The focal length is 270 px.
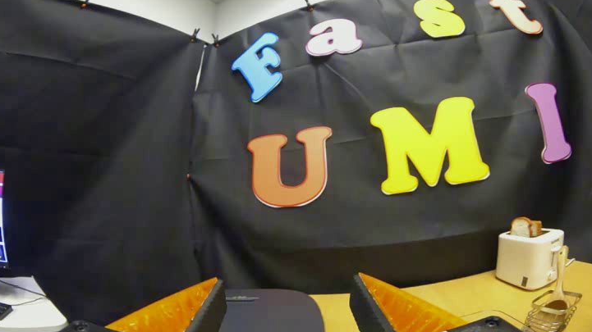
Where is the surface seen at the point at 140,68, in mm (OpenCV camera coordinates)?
(-654, -474, 892)

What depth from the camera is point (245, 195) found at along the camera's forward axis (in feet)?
3.013

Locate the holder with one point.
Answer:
(552, 316)

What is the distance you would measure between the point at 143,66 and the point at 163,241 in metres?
0.830

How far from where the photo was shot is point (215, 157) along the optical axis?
1.022 m

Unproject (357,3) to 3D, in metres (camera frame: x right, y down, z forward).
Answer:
(0.266, -0.791, 0.892)

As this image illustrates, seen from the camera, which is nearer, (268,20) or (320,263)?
(320,263)

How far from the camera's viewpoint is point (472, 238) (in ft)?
2.020

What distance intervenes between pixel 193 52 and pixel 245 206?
3.109ft

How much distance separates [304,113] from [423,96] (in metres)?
0.421

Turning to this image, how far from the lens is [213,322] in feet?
0.353

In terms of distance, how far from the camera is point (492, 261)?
596 mm

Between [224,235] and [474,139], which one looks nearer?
[474,139]

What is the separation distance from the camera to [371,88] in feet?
2.648

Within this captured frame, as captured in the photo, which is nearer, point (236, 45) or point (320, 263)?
point (320, 263)

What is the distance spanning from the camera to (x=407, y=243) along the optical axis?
68.5 cm

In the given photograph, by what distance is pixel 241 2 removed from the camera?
1724mm

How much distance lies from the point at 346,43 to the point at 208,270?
116.9cm

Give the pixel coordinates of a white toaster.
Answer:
[528,256]
